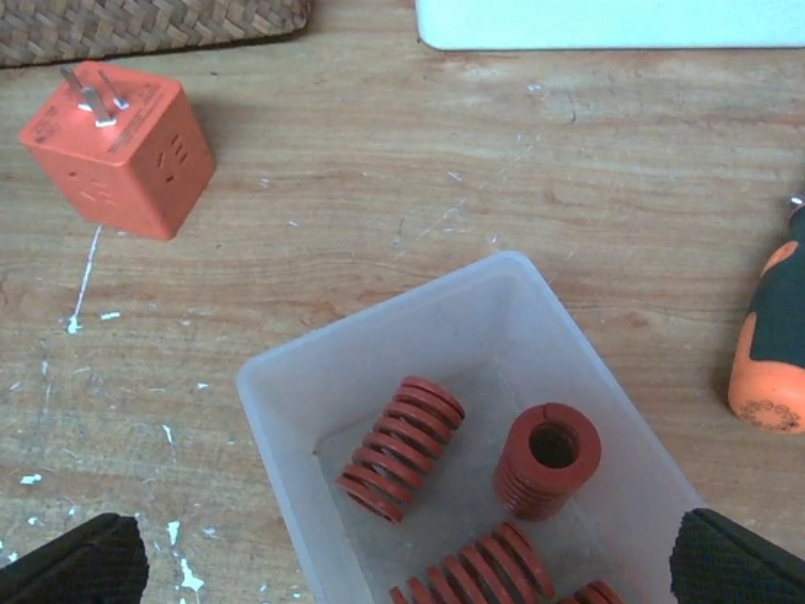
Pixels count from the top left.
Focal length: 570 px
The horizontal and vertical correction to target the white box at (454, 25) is 2.5 centimetres right and 9.3 centimetres up.
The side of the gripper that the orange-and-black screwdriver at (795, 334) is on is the right.
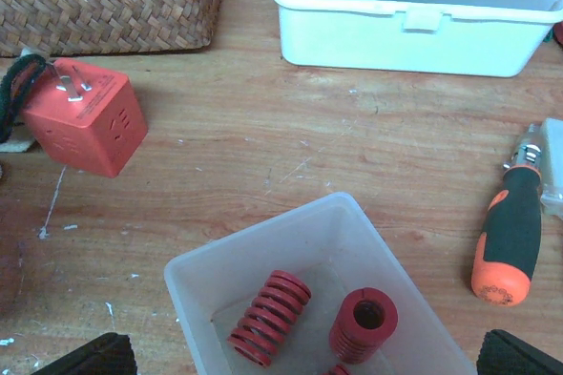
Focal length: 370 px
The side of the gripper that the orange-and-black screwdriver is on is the right.
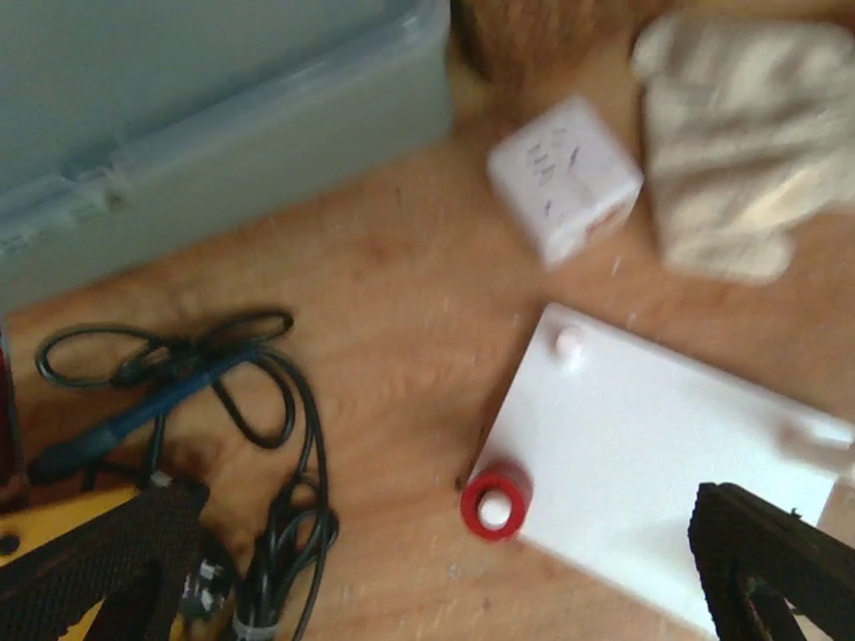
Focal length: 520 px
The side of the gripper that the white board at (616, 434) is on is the right.
